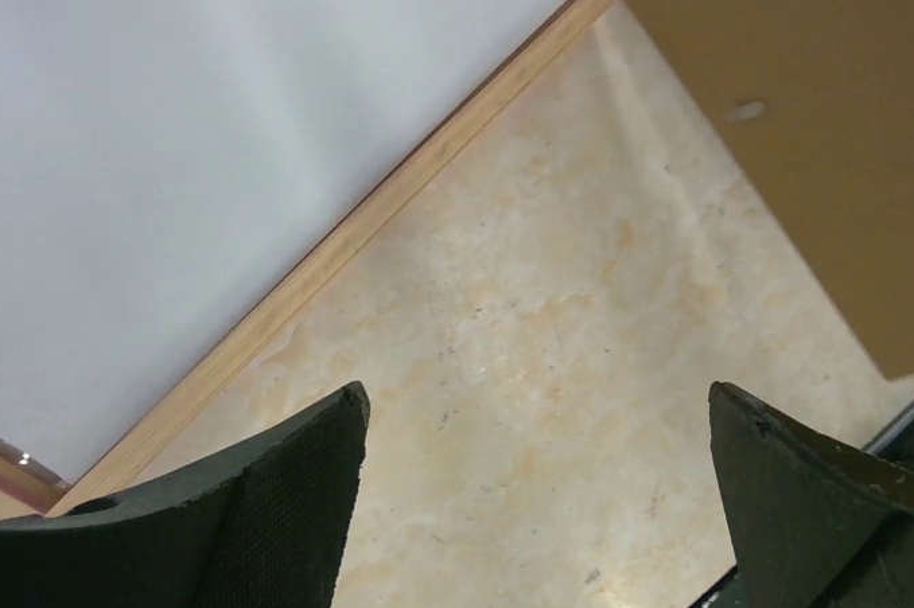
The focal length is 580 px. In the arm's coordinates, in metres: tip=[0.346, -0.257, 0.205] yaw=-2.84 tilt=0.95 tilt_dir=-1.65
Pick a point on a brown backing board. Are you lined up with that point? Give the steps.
Brown backing board: at (175, 410)
Spot straight below the gripper: (381, 355)
Error right in the picture: about -0.095 m
Error up in the picture: about -0.023 m
Picture right, in the arm's axes = (cos(yaw), sin(yaw)) = (cos(-2.84), sin(-2.84)) = (-0.955, -0.297)
Picture up, in the arm's axes = (-sin(yaw), cos(yaw)) = (0.297, -0.955)
Move = error right * picture right + error up * picture up = -0.095 * (-0.955, -0.297) + (-0.023) * (0.297, -0.955) = (0.084, 0.050) m
New position = tip + move = (0.346, -0.257) + (0.084, 0.050) = (0.430, -0.207) m
Distance to move = sqrt(0.084^2 + 0.050^2) = 0.098 m
Lined up (within 0.02 m)? 0.098 >= 0.02, so no
